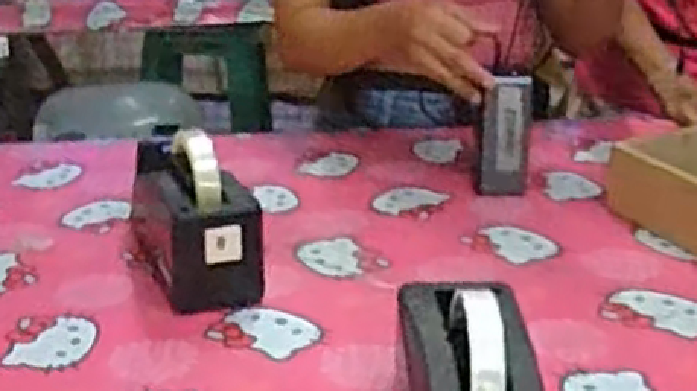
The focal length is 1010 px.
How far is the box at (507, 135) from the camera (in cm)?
103.9
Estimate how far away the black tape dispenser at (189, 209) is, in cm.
91.8
